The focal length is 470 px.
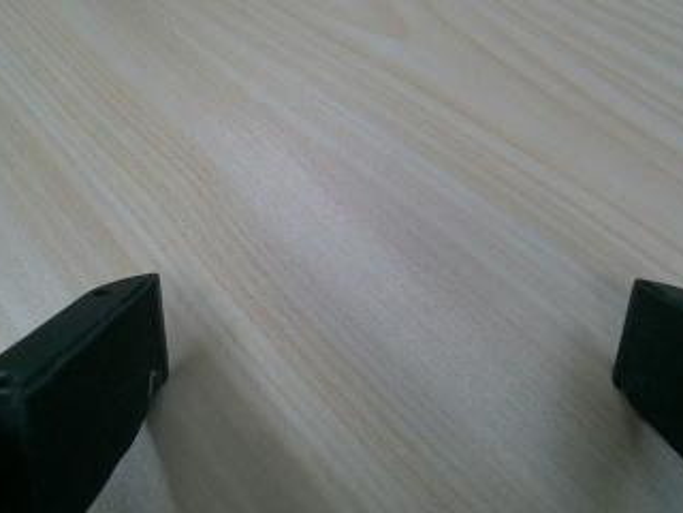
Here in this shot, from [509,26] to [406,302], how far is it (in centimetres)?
10.1

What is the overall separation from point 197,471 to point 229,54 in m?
0.116

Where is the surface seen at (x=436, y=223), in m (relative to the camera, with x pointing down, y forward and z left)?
(-0.008, 0.114, -0.023)

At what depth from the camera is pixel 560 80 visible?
0.444 ft

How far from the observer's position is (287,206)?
0.381ft

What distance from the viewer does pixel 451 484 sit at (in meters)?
0.087

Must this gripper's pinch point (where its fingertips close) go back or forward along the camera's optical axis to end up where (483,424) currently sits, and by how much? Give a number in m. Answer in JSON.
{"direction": "back", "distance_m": 0.020}

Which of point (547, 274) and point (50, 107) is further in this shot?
point (50, 107)

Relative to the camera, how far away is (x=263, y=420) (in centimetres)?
9.3

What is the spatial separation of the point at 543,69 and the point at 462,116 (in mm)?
32

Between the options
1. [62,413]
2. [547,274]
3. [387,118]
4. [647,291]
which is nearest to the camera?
[62,413]

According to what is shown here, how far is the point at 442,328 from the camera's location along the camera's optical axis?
0.333 feet

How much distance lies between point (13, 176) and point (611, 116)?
0.535 ft

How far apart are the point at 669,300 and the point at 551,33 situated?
0.108m

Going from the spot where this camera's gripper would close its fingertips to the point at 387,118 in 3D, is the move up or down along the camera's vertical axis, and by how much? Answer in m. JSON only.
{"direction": "up", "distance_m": 0.045}

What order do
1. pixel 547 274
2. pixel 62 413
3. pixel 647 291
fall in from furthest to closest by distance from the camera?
pixel 547 274 → pixel 647 291 → pixel 62 413

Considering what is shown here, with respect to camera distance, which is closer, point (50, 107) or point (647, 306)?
point (647, 306)

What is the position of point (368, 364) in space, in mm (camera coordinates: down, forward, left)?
(23, 98, -6)

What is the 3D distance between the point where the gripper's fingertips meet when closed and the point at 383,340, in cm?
1.7

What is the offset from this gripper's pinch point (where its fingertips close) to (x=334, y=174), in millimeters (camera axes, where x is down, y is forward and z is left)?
(-28, 8, 11)

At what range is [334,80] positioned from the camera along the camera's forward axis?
5.36 inches

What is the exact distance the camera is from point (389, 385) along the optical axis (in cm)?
9.6

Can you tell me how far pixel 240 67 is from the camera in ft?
0.455

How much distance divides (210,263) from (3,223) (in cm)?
5.5

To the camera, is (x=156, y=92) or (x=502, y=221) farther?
(x=156, y=92)

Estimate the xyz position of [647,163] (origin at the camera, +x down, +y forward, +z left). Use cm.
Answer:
(-2.5, 12.1, -8.1)

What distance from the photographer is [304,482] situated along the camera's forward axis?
0.088 meters
